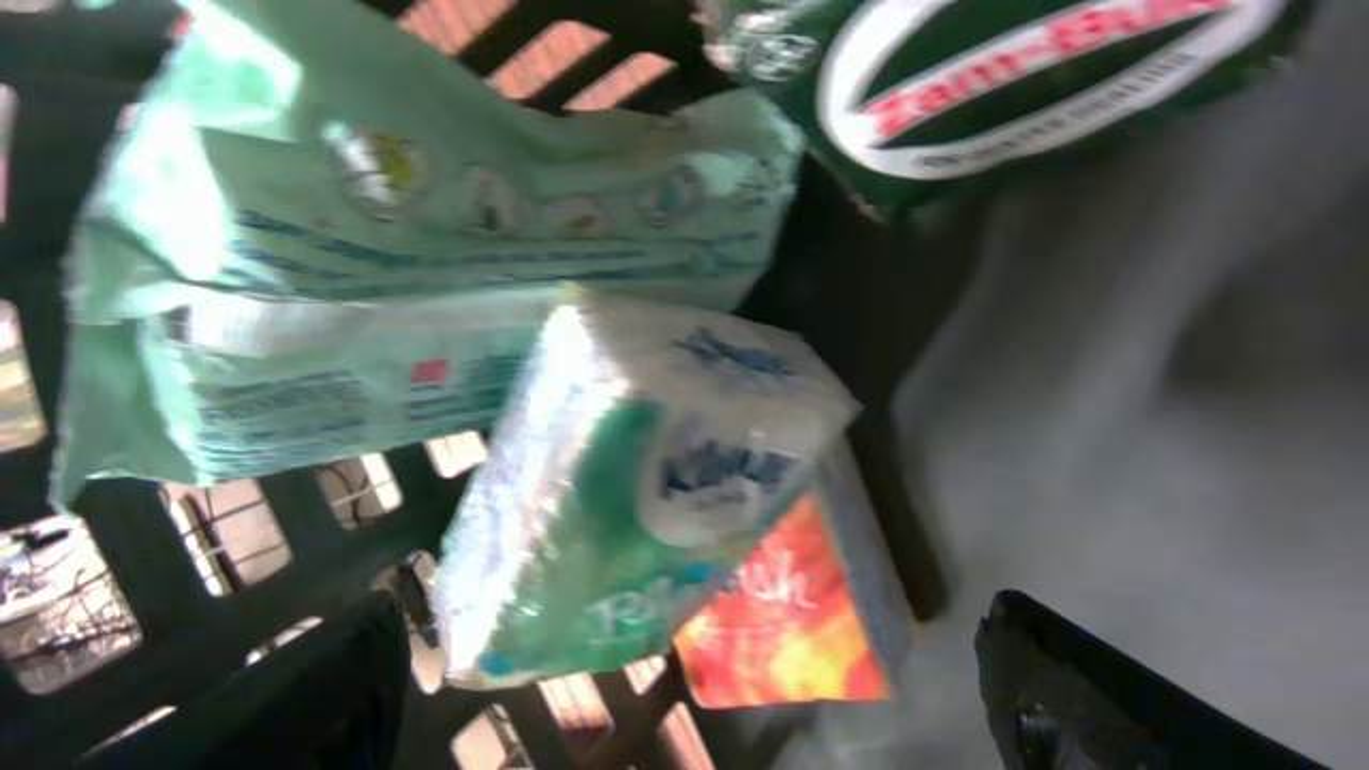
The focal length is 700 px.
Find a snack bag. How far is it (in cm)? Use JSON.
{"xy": [677, 413], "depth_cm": 9.8}
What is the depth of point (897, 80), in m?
0.094
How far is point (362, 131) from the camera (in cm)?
7.6
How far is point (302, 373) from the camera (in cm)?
9.1
